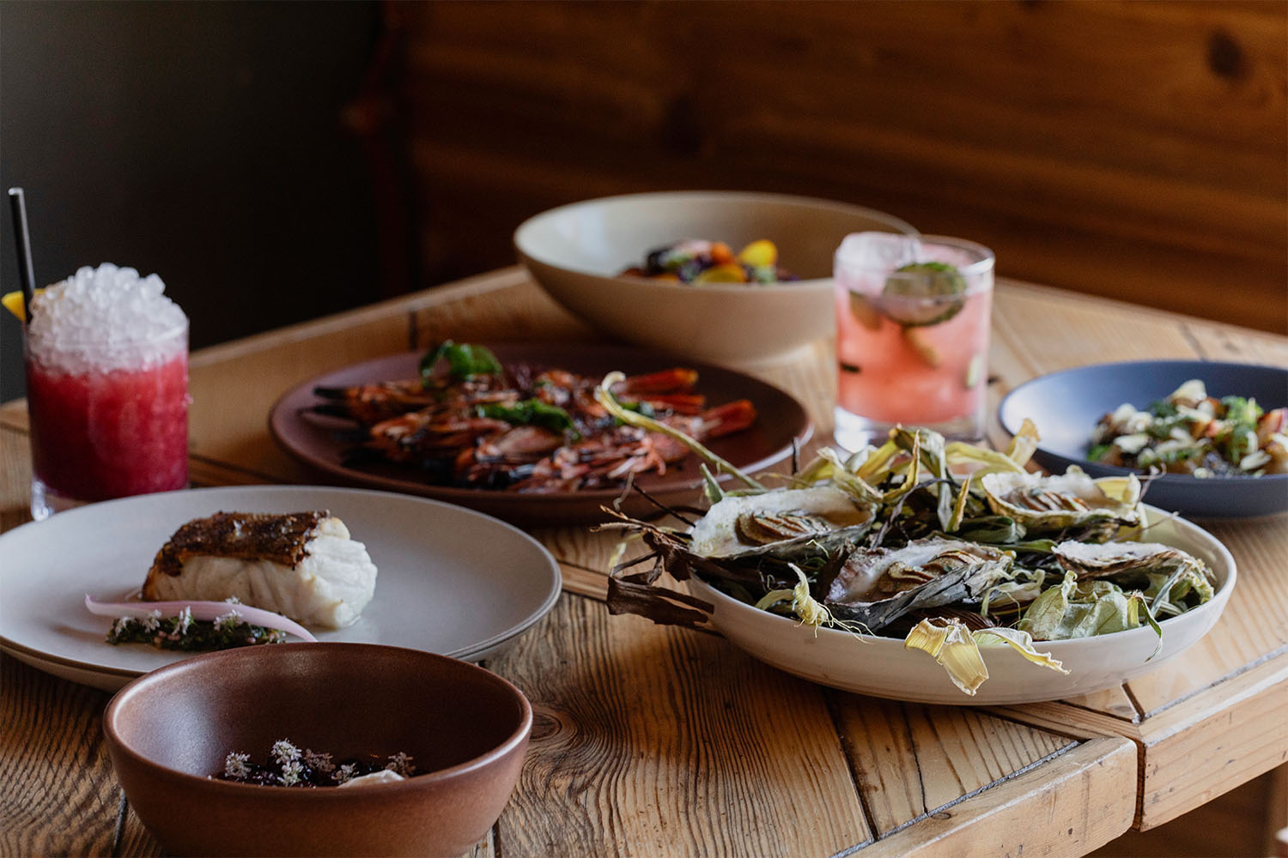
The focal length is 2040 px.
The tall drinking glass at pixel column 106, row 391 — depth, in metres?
1.055 metres

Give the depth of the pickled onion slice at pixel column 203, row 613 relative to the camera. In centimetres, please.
91.6 centimetres

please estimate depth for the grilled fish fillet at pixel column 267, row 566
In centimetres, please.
92.6 centimetres

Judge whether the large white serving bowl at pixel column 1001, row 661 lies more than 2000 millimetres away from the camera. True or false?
false

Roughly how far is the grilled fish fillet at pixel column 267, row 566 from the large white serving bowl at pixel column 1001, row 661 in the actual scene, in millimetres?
331 millimetres

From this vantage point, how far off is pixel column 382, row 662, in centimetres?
81.5 centimetres

